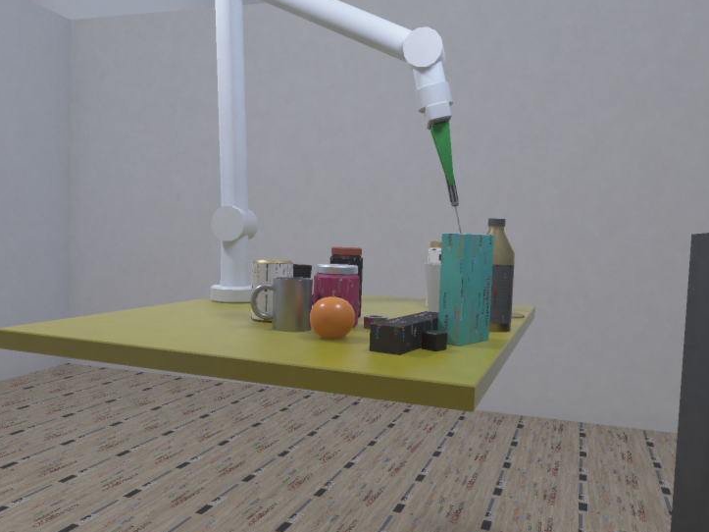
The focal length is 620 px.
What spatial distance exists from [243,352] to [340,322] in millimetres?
168

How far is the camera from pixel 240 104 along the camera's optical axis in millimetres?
1372

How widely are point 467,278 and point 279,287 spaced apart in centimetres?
29.8

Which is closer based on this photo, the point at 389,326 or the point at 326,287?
the point at 389,326

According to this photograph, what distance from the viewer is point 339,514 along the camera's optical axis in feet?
7.379

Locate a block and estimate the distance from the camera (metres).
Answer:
[433,341], 0.871 metres

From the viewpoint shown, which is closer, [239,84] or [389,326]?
[389,326]

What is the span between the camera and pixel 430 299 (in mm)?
1132

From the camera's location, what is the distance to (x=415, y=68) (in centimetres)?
126.8

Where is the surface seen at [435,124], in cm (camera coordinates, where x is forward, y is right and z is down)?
(124.8, 16.3, -28.4)

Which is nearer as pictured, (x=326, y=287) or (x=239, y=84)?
(x=326, y=287)

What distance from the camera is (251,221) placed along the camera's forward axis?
1394mm

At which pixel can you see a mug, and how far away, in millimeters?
(287, 303), 994 millimeters

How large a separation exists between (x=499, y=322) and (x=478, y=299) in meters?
0.146

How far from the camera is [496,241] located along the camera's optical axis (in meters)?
1.081

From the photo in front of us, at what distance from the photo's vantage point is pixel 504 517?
228.4cm

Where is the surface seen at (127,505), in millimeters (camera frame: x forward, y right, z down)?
(2245, -834, 883)

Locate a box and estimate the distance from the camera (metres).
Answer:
[401,333], 0.833 metres

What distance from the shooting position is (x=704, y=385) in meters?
1.187

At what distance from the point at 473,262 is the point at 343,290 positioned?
0.225 metres
